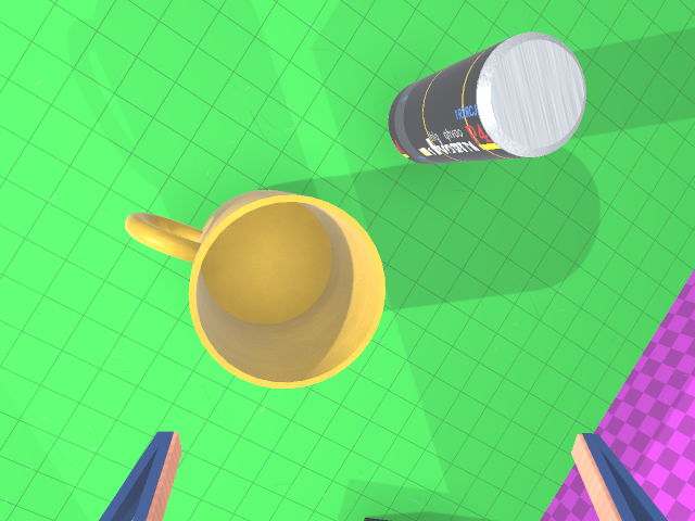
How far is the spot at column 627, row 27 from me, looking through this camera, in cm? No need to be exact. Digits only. 40
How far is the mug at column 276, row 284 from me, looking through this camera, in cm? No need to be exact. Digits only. 36
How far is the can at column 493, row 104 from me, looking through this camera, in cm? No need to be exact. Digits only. 24
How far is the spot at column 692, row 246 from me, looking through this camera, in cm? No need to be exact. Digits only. 44
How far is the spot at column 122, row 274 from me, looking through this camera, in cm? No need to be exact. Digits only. 34
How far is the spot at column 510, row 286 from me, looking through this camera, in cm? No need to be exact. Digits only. 40
